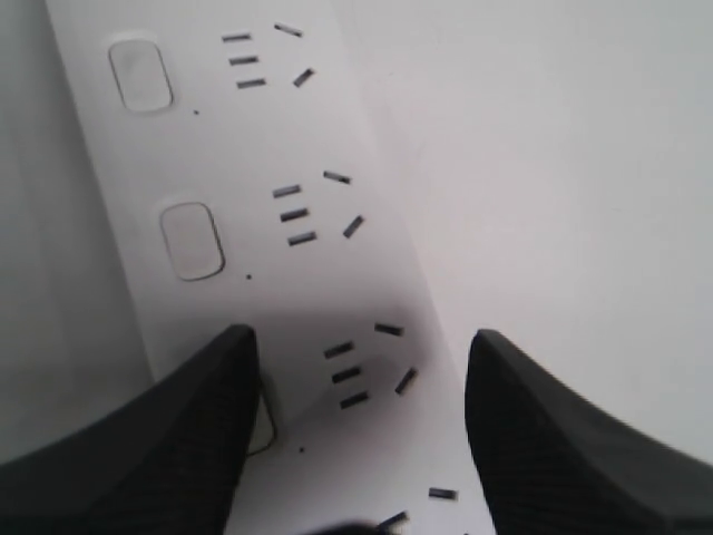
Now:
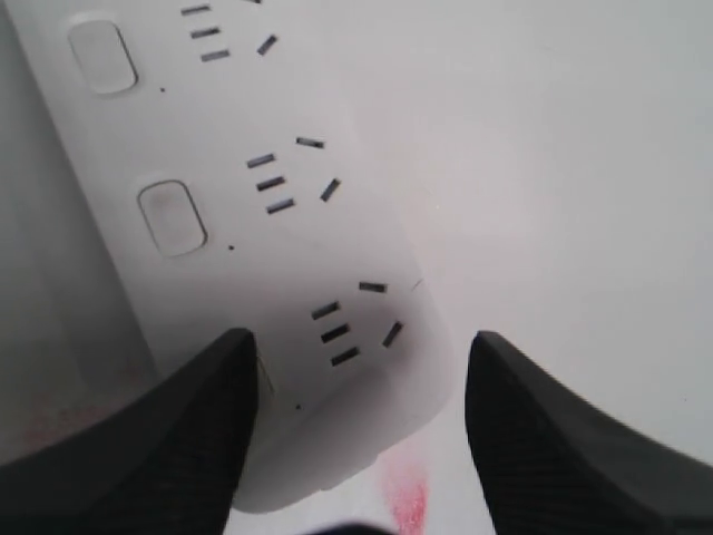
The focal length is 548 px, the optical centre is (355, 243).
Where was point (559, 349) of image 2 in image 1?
hidden
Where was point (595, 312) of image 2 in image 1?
hidden
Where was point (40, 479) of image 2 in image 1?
on the gripper
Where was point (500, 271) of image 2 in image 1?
hidden
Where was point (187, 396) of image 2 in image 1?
on the gripper
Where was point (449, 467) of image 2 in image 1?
out of view
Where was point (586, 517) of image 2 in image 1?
on the gripper
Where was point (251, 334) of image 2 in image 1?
on the gripper
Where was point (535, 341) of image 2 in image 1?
hidden
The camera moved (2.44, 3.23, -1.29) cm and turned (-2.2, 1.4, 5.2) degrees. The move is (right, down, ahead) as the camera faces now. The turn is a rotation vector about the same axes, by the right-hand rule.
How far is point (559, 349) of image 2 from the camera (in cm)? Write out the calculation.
Match in image 1: hidden, so can't triangulate
Estimated depth ≈ 20.3 cm
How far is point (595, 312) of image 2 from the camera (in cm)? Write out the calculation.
Match in image 1: hidden, so can't triangulate
Estimated depth ≈ 21.0 cm
